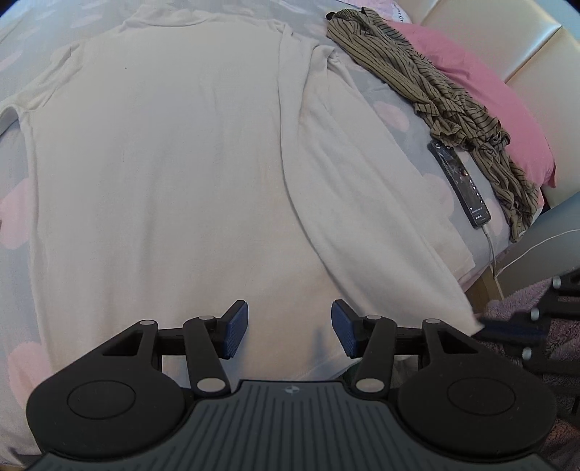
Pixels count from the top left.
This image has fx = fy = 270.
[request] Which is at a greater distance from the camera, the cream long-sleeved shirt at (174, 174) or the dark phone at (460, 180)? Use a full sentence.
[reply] Comparing the cream long-sleeved shirt at (174, 174) with the dark phone at (460, 180), the object at greater depth is the dark phone.
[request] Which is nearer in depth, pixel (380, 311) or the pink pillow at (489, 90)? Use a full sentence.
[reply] Of the two, pixel (380, 311) and the pink pillow at (489, 90), the one nearest the camera is pixel (380, 311).
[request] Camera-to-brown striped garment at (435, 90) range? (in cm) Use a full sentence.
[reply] The brown striped garment at (435, 90) has a depth from the camera of 43.9 centimeters.
